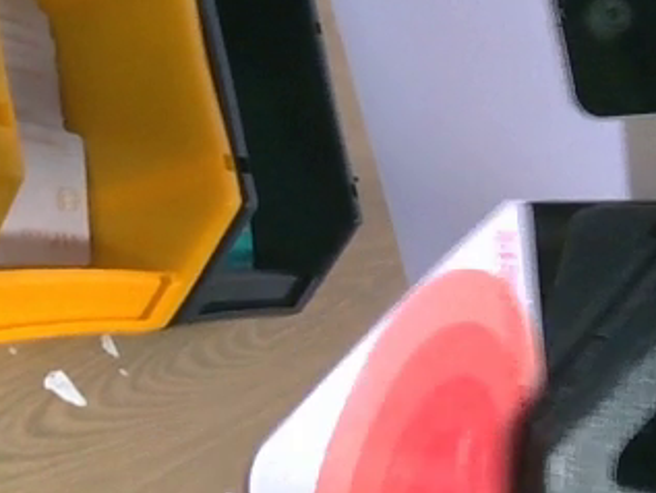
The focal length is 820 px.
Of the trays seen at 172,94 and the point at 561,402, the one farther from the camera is the trays seen at 172,94.
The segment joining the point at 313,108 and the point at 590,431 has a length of 35 centimetres.
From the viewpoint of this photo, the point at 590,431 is 10 centimetres away.
